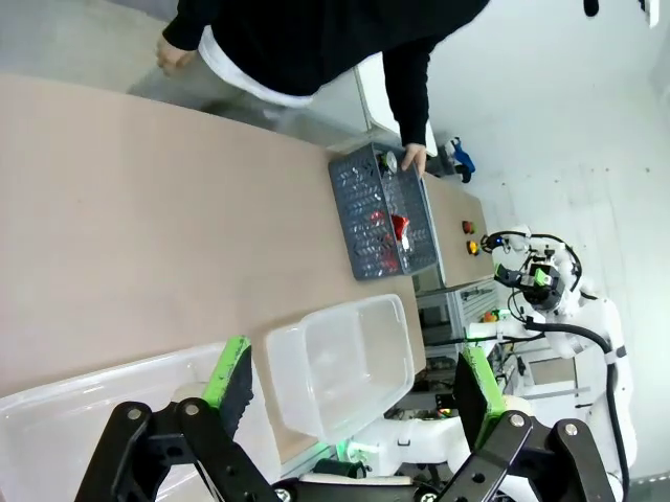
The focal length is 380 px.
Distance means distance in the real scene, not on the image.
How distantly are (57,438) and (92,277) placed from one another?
0.201 metres

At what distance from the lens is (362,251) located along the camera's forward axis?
797 millimetres

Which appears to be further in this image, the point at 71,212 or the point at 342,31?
the point at 342,31

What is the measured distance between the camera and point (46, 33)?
1.000 m

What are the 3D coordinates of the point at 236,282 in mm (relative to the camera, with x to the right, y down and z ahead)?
(-155, 41, 583)

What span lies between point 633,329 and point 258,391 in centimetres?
289.1

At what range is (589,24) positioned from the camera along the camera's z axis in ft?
5.632

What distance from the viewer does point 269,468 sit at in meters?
0.541

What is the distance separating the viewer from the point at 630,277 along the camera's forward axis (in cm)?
221.7

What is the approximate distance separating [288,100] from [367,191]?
0.268 metres

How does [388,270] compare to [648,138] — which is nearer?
[388,270]

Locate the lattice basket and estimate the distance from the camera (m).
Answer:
[382,214], 0.766 m

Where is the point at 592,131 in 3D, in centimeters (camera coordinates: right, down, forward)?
(192.4, -93.9, 228.0)

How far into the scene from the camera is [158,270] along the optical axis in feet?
1.568

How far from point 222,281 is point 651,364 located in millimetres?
3100

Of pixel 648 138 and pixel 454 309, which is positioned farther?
pixel 648 138

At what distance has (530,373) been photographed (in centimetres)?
226.0

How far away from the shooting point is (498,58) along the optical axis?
86.68 inches
